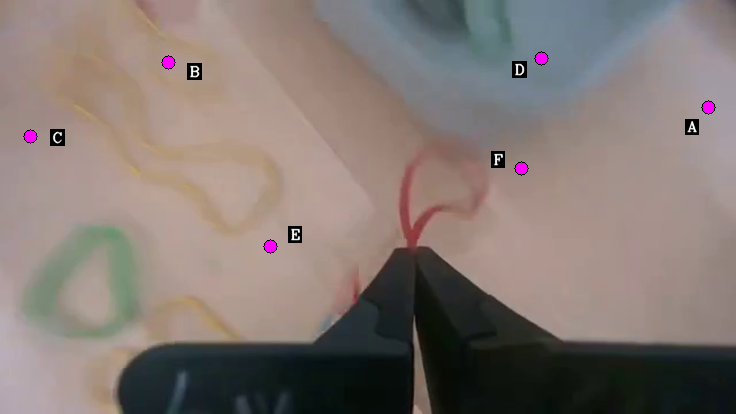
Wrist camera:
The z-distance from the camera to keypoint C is 21.6 centimetres.
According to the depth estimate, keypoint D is 21.4 centimetres from the camera.
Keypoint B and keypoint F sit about 21.6 centimetres from each other.
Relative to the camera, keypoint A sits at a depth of 21.0 centimetres.
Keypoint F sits 20.6 centimetres from the camera.
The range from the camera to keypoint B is 22.2 centimetres.
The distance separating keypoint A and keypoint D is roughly 9.8 centimetres.
